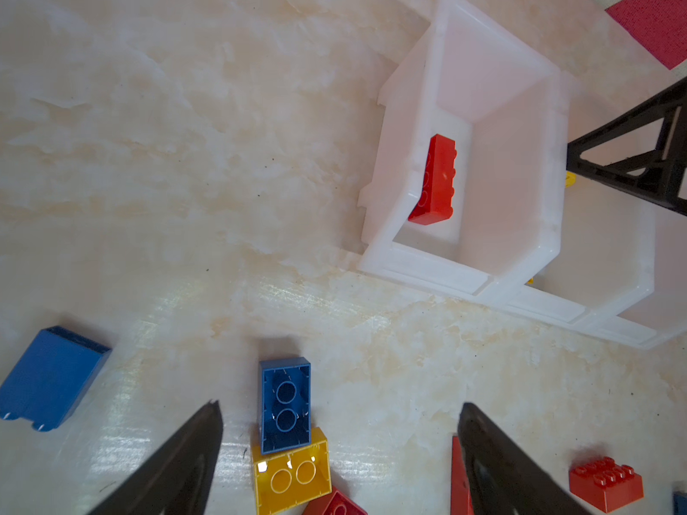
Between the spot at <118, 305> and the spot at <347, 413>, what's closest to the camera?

the spot at <118, 305>

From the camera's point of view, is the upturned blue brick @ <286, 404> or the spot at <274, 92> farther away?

the spot at <274, 92>

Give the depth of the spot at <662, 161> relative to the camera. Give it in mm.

171 mm

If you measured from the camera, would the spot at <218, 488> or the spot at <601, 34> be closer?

the spot at <218, 488>

